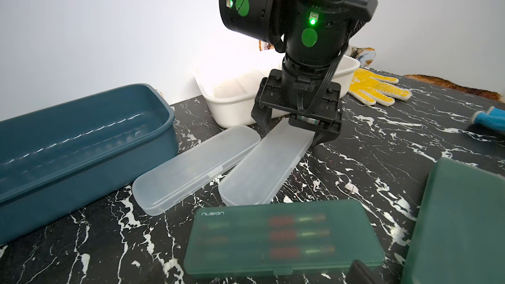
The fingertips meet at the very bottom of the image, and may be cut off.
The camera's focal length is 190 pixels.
1. Along the tool's pointing axis, how far past the tip is the green case at column 293, row 238?
A) 4.9 cm
B) 8.4 cm
C) 14.2 cm
D) 24.2 cm
B
2. Quick one: lateral offset from the jaws to the green case at column 293, row 238?
A) 3.7 cm to the right
B) 3.7 cm to the left
A
